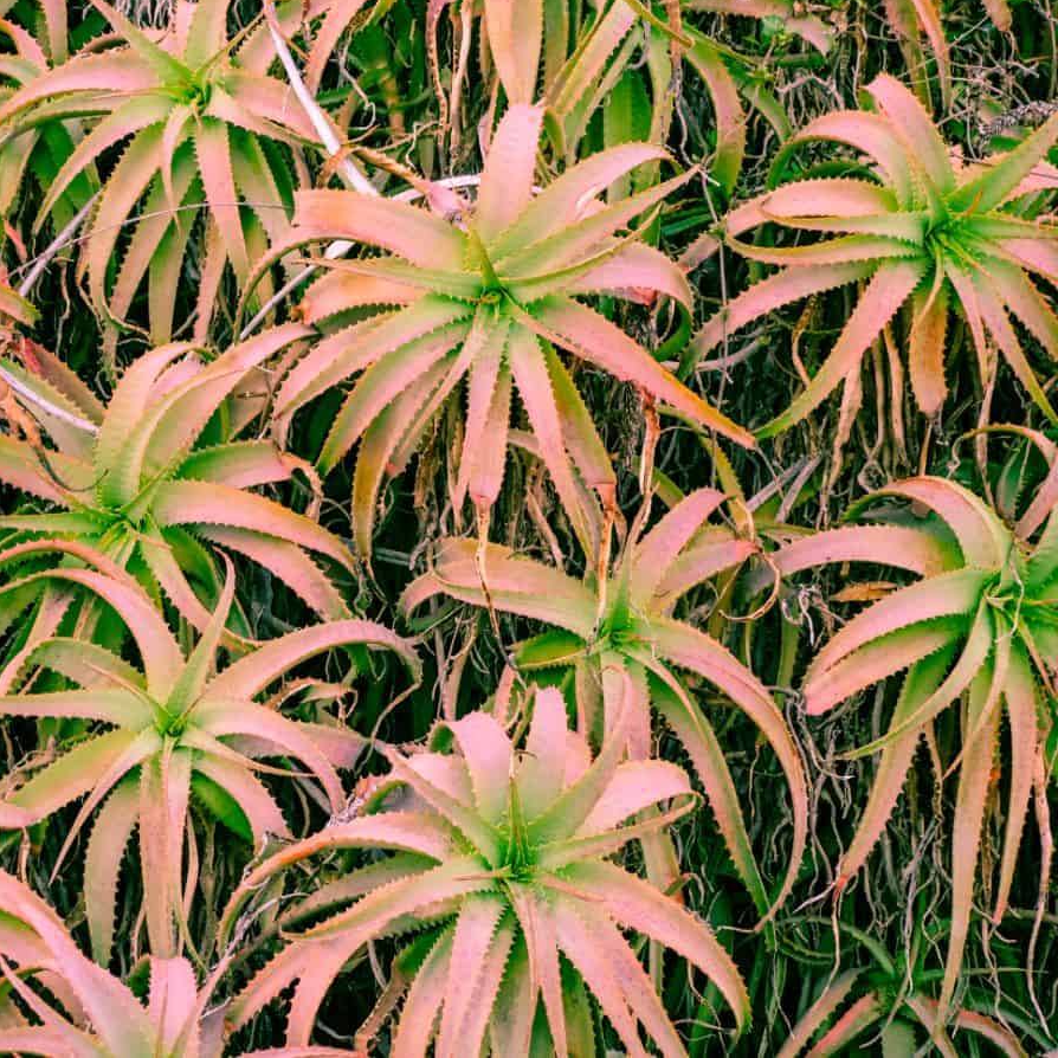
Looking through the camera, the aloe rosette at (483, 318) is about 2.18 meters away.
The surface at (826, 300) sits 2.39 meters from the camera.
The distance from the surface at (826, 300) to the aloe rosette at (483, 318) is 0.42 meters.
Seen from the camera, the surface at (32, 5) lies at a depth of 2.55 meters.
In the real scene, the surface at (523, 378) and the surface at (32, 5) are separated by 0.78 meters, point to point.
